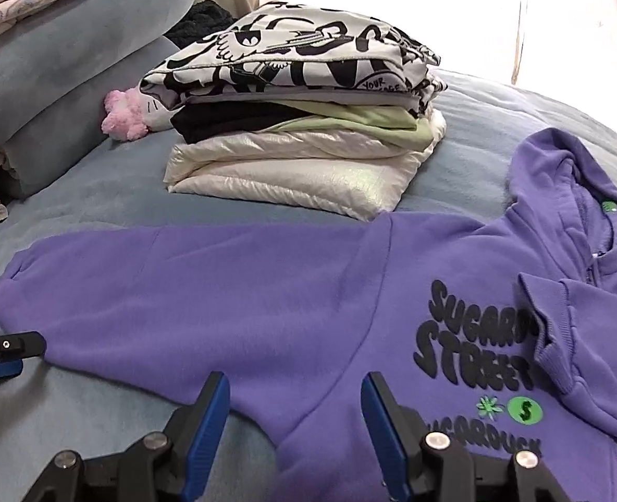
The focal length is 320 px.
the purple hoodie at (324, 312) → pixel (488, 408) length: 11.9 cm
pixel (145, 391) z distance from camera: 16.8 cm
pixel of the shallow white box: no shallow white box visible
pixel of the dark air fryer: not in this picture
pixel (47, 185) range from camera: 46.3 cm
